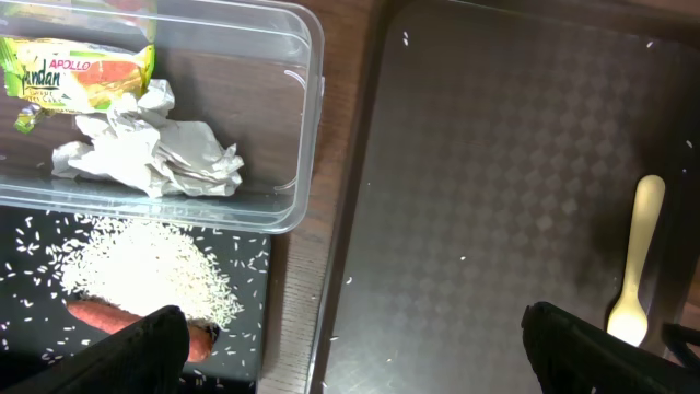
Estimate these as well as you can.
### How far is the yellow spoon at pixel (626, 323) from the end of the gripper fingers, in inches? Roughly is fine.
13

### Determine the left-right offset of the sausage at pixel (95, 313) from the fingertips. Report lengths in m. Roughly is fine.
left: 0.23

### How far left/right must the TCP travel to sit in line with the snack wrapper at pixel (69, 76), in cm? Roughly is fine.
left: 22

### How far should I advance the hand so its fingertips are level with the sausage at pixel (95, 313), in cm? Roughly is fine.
16

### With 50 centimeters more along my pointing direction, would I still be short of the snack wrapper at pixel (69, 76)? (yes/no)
No.

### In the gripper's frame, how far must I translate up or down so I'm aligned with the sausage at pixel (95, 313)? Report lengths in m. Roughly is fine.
down: 0.16

